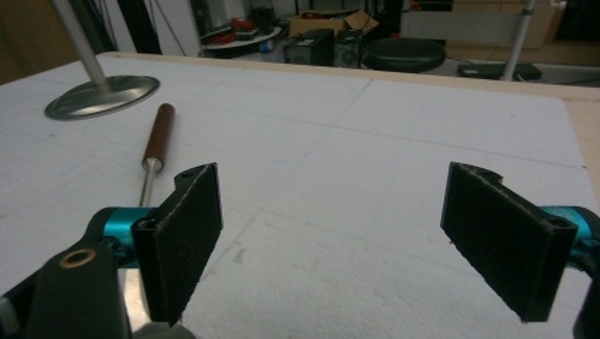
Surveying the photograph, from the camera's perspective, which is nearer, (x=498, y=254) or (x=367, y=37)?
(x=498, y=254)

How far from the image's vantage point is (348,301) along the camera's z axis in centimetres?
15.7

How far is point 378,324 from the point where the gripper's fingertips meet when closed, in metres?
0.081

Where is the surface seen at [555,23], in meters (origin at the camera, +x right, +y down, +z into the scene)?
(1.590, -0.909, 1.901)

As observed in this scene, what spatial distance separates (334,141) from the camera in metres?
0.280

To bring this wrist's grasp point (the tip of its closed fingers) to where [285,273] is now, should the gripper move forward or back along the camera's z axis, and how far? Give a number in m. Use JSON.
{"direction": "forward", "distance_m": 0.061}

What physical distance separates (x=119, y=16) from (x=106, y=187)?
141.7 centimetres

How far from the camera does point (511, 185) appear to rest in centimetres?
21.3

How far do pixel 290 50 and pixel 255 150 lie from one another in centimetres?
153.7

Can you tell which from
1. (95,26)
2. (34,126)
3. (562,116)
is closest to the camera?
(562,116)

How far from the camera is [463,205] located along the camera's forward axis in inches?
3.55

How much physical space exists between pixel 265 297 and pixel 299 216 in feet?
0.199

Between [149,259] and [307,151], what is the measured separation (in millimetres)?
212

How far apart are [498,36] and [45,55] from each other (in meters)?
2.358

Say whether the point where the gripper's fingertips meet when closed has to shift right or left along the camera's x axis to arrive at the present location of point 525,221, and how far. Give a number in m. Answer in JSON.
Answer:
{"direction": "right", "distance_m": 0.041}

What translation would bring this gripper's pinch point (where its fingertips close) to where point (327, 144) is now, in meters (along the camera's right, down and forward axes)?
(0.016, -0.028, 0.164)

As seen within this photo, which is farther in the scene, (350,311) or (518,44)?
(518,44)

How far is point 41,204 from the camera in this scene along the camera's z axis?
0.244m

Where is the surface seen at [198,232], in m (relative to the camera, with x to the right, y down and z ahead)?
(-0.027, 0.017, 0.084)

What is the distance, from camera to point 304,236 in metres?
0.194

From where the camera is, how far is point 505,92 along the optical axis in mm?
331

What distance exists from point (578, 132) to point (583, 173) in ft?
0.266

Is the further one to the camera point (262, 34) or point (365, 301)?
point (262, 34)

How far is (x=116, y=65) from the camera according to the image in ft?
1.839

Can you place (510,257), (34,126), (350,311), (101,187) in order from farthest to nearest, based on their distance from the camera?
(34,126) → (101,187) → (350,311) → (510,257)

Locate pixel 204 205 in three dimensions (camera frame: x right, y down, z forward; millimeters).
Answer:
(-27, 10, 88)

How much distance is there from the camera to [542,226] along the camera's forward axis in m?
0.063
